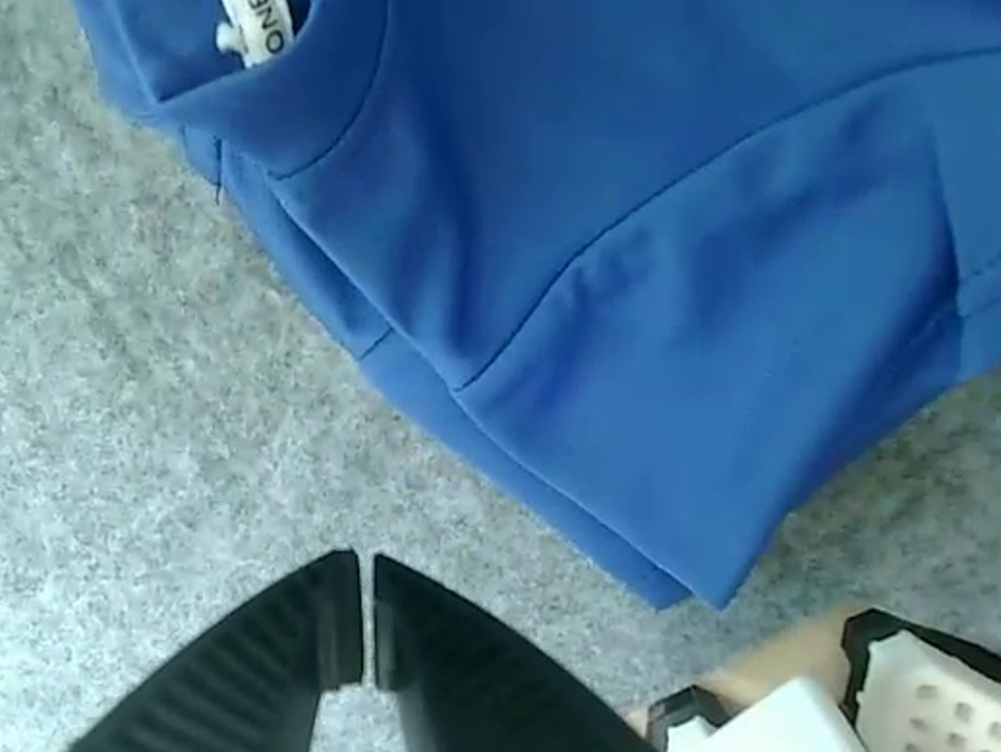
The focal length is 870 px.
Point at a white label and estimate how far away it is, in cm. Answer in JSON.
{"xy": [248, 4], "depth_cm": 14.5}
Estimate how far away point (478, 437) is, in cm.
20.1
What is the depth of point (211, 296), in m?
0.20
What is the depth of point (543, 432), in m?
0.20
